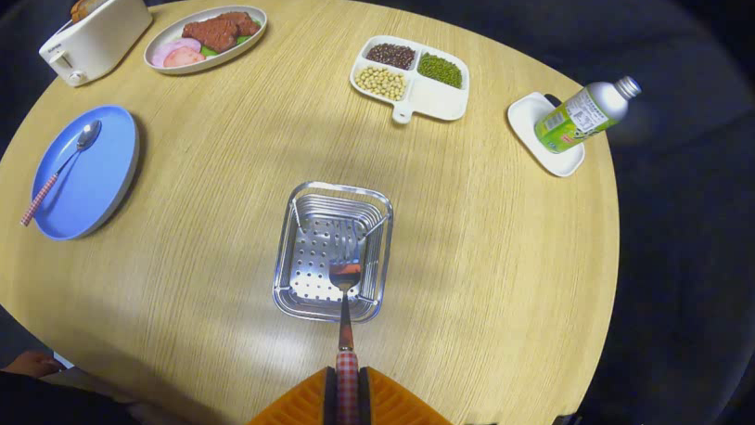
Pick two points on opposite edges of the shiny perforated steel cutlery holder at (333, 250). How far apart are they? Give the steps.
Physical size ~ 10.5 cm
Edges: (279, 245), (388, 261)
Size in the image = sqrt((388 - 279)**2 + (261 - 245)**2) = 110 px
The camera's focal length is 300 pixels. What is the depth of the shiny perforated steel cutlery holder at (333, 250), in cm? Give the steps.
Distance from the camera = focal length * physical size / size in the image = 300 * 10.5 / 110 = 28.6 cm
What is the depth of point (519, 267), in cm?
31.5
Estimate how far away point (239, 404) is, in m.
0.260
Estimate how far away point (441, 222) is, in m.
0.313
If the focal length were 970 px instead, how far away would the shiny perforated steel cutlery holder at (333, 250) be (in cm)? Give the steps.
Distance from the camera = focal length * physical size / size in the image = 970 * 10.5 / 110 = 92.6 cm
